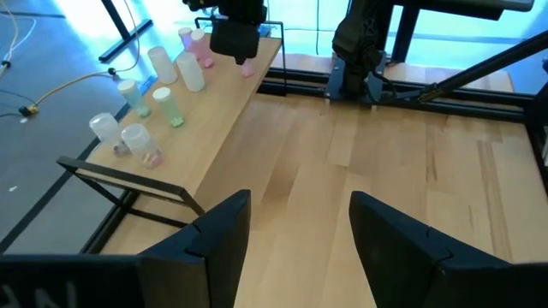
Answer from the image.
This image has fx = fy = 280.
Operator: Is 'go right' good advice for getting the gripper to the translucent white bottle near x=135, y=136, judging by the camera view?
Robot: no
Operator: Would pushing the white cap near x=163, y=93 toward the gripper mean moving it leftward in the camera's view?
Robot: no
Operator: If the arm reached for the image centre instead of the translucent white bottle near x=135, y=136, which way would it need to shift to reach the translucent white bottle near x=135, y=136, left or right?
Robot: left
